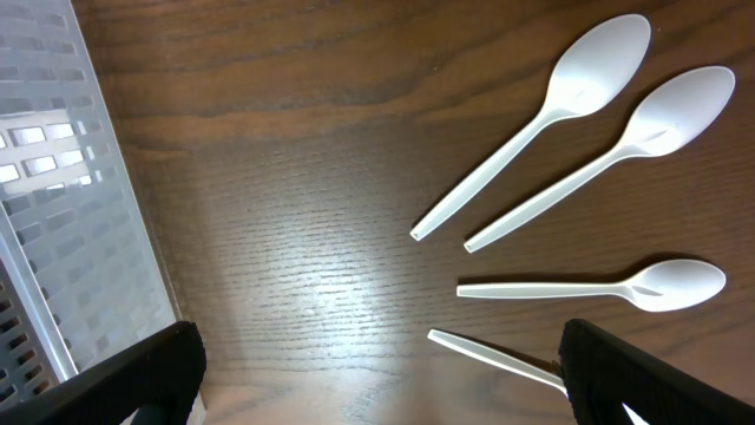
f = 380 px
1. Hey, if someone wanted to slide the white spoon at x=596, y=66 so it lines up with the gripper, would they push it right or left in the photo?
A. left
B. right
A
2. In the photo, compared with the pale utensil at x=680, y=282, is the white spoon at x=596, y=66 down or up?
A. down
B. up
B
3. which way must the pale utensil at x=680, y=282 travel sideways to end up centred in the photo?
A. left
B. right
A
